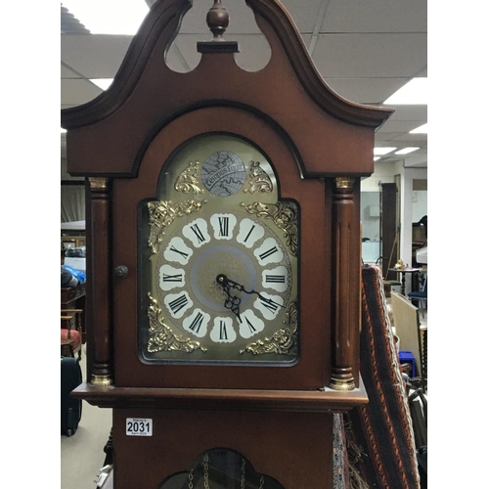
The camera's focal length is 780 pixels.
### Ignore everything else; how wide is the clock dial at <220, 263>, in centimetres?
24.5 centimetres

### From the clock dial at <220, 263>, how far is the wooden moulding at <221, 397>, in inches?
8.4 inches

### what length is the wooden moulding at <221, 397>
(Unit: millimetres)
465 millimetres

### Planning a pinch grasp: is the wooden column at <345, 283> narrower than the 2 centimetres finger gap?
Nope

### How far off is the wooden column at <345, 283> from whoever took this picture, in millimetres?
1246 millimetres

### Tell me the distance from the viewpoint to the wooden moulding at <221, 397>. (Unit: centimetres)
123.4 centimetres

